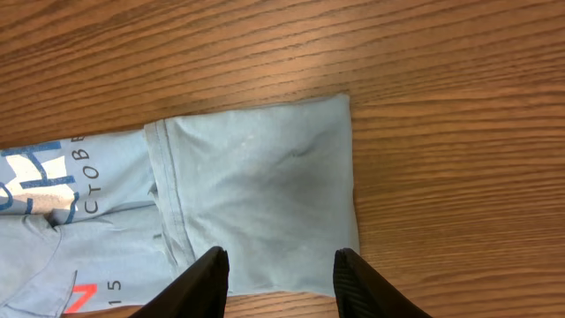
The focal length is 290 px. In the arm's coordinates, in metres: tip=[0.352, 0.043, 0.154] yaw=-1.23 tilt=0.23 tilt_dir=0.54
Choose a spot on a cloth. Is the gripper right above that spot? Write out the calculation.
Cloth: at (232, 180)
Spot straight below the gripper: (289, 159)
Gap right in the picture ≈ -0.052 m
Gap up in the picture ≈ -0.021 m
Picture right, in the arm's axes = (cos(yaw), sin(yaw)) = (cos(-1.23), sin(-1.23)) = (0.334, -0.942)
Picture up, in the arm's axes = (-sin(yaw), cos(yaw)) = (0.942, 0.334)
Move = gap right × picture right + gap up × picture up = -0.052 × (0.334, -0.942) + (-0.021) × (0.942, 0.334) = (-0.037, 0.042) m
Goal = tip + move = (0.352, 0.043) + (-0.037, 0.042) = (0.315, 0.085) m
Length of the move = √((-0.037)² + 0.042²) = 0.056 m
Lined up (within 0.02 m)? 0.056 ≥ 0.02, so no
